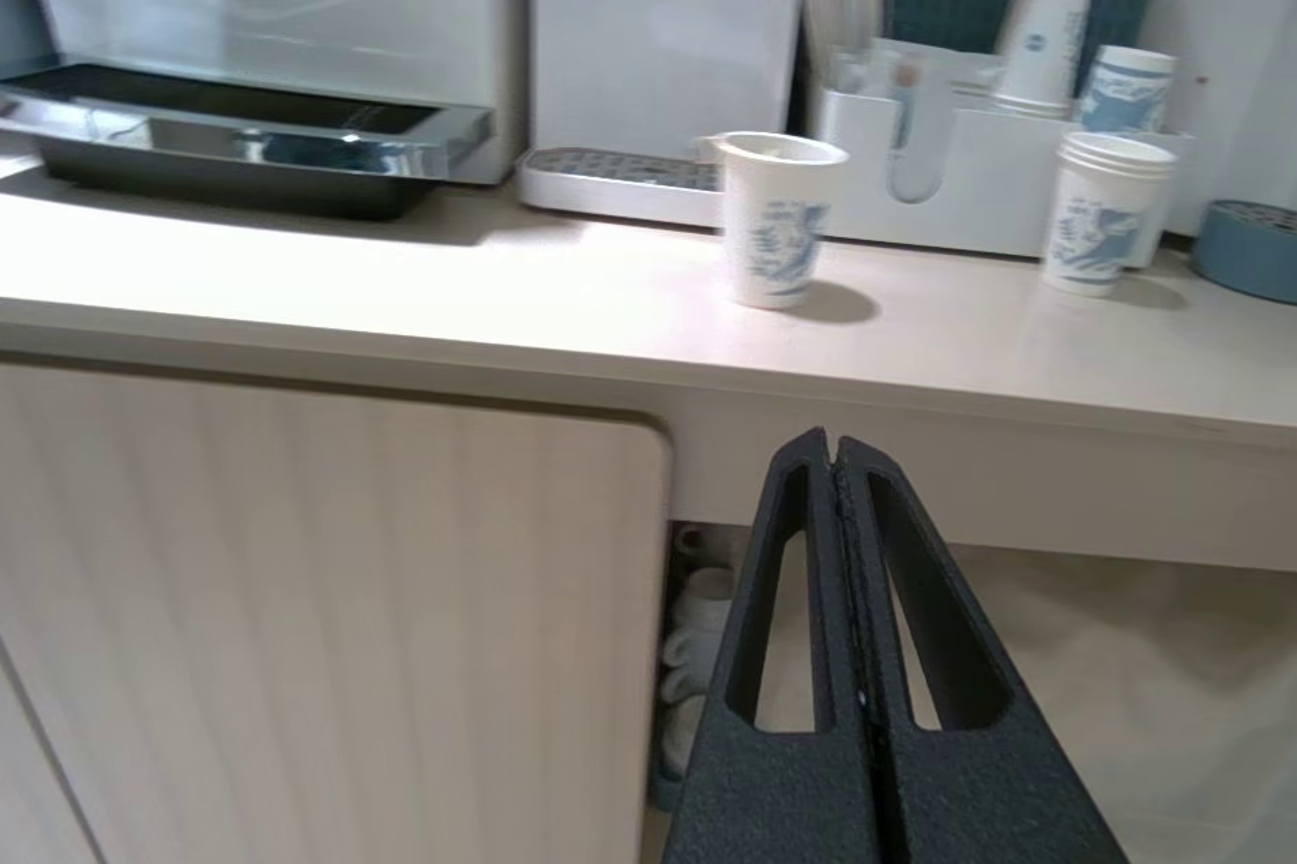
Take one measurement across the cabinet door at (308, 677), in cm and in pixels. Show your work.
Physical size ≈ 40.3 cm
Endpoints: (8, 653), (645, 705)
Apparent size = √((645 - 8)² + (705 - 653)²) = 639 px
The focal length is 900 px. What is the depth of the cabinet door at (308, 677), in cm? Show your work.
Depth = focal length × physical size / apparent size = 900 × 40.3 / 639 = 56.8 cm
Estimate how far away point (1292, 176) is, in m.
0.765
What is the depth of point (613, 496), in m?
0.506
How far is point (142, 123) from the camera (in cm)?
52.5
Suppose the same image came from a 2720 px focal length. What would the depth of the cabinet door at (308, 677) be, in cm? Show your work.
Depth = focal length × physical size / apparent size = 2720 × 40.3 / 639 = 171.5 cm
